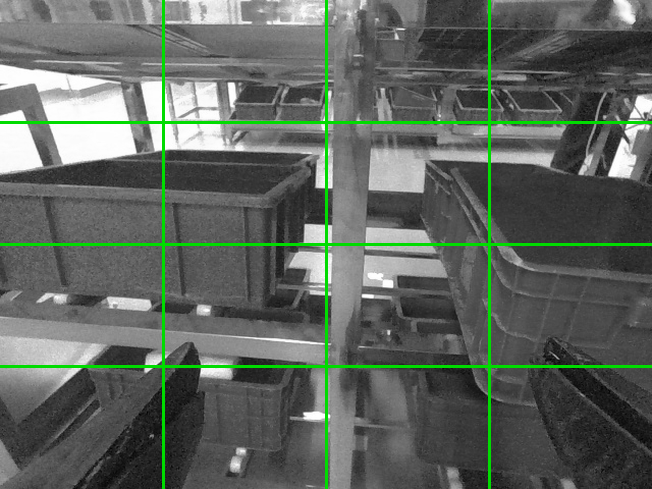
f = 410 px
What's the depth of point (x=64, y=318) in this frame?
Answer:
approximately 23.4in
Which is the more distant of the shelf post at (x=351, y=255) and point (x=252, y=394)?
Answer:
point (x=252, y=394)
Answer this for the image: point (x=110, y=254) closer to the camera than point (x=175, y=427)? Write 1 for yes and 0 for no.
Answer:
0
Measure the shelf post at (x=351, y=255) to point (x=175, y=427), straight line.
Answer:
approximately 15.8in
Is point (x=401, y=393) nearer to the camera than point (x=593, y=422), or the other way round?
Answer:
point (x=593, y=422)
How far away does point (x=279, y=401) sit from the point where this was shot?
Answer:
approximately 32.1in
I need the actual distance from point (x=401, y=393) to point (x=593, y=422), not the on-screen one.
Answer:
approximately 49.9in
